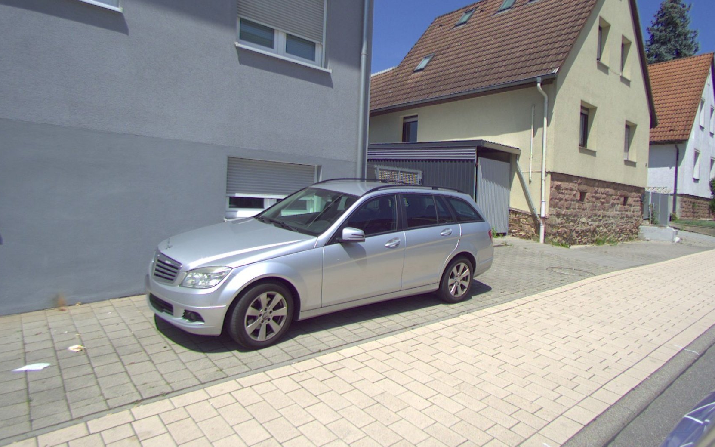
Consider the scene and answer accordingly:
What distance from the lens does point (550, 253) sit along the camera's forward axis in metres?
9.72

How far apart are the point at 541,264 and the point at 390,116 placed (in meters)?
9.89

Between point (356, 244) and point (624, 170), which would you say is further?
point (624, 170)

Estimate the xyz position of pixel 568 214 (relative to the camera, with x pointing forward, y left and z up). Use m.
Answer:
(12.53, -6.15, 0.25)

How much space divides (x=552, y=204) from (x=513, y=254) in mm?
3595

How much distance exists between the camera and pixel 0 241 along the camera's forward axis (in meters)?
4.29

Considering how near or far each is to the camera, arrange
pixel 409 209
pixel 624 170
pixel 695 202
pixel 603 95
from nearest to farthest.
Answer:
pixel 409 209 → pixel 603 95 → pixel 624 170 → pixel 695 202

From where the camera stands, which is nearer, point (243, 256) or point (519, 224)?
point (243, 256)

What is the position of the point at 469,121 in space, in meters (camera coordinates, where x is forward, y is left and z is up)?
(13.91, -3.65, 3.21)

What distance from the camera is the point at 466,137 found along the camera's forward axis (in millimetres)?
14011

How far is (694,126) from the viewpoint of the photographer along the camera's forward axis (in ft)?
69.2

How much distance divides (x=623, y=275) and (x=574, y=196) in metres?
5.43

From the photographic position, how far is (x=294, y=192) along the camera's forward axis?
592 cm

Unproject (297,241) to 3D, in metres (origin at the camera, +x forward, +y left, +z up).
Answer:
(4.04, 0.57, -0.16)

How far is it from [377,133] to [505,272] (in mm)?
10897

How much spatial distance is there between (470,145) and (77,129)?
367 inches

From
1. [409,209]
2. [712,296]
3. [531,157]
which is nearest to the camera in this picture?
[409,209]

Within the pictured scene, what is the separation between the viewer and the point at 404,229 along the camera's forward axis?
485 cm

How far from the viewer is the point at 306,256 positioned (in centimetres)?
406

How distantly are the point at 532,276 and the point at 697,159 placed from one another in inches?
812

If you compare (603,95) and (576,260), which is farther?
(603,95)

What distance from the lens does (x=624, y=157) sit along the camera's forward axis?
15003 millimetres

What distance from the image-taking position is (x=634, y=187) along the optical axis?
52.6 feet
